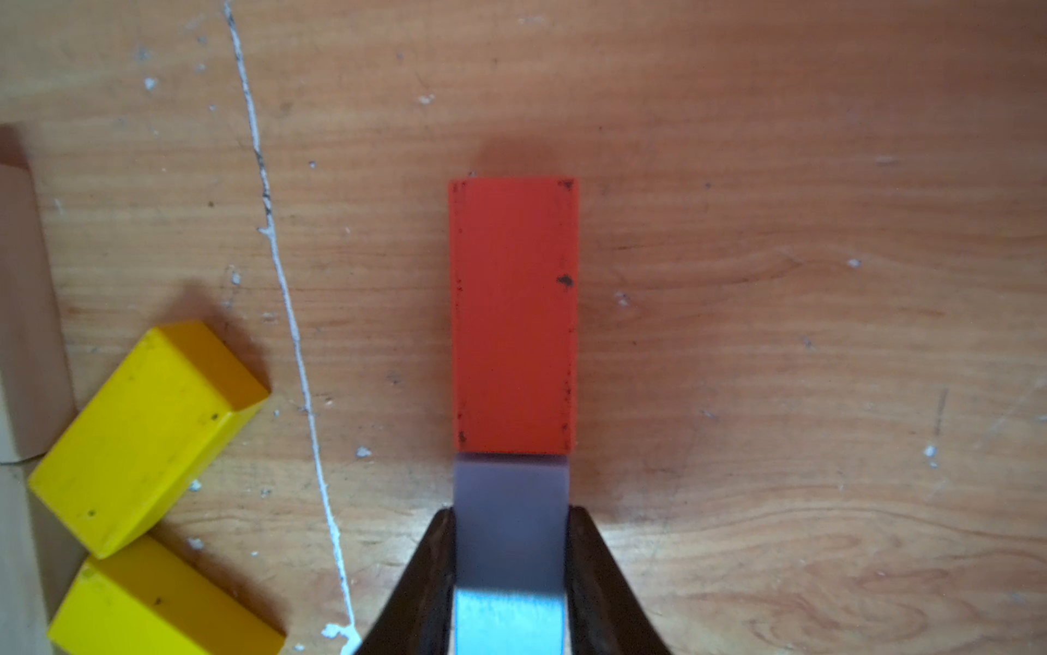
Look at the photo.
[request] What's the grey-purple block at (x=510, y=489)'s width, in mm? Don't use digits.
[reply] Twenty-six millimetres
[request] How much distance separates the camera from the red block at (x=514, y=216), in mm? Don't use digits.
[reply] Eighty-two millimetres
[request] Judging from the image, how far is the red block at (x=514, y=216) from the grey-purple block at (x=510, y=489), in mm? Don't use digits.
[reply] Fifty-eight millimetres
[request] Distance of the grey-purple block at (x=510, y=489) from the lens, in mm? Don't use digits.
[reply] Eighty-five millimetres
